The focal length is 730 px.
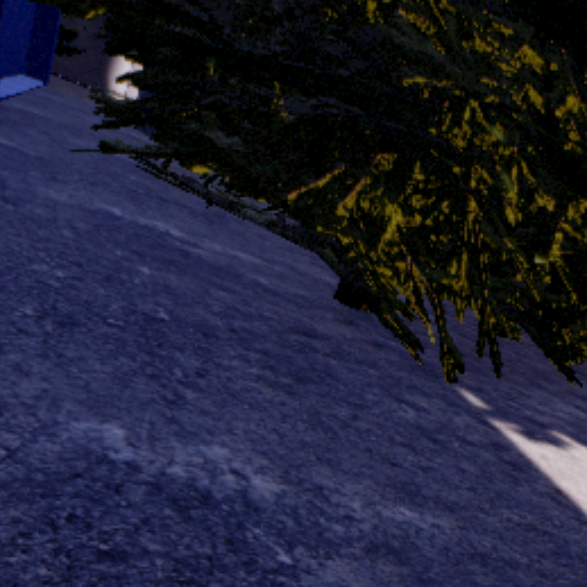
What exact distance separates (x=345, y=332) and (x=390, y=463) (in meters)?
2.36

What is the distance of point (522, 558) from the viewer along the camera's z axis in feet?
8.76

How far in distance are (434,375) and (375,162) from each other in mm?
1558

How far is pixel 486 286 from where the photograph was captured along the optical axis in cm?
585

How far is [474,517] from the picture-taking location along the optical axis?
2922mm

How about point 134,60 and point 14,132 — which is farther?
point 14,132

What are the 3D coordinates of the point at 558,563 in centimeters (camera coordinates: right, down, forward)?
(110, 111, 273)

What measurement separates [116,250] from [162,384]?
8.04 feet

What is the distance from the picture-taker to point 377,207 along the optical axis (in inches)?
204

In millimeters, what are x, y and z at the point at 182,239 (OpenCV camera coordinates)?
(-924, -415, 6926)

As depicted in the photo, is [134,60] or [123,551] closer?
[123,551]

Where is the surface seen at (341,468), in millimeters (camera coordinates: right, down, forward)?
(209, 748, 3018)

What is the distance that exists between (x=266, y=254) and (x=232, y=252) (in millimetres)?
625

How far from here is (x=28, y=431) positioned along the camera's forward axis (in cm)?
254

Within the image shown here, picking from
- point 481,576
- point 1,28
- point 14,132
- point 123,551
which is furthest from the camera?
point 1,28

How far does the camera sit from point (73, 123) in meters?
13.8

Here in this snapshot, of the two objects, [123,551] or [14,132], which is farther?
[14,132]

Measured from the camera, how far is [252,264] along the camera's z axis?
694 cm

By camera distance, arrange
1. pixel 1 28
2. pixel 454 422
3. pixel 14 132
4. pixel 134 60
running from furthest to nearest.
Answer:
pixel 1 28
pixel 14 132
pixel 134 60
pixel 454 422

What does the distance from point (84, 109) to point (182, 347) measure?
14.9 m

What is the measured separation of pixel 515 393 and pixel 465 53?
7.95ft

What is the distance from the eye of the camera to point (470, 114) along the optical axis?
4.51 m

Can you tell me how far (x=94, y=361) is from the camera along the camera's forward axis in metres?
3.35
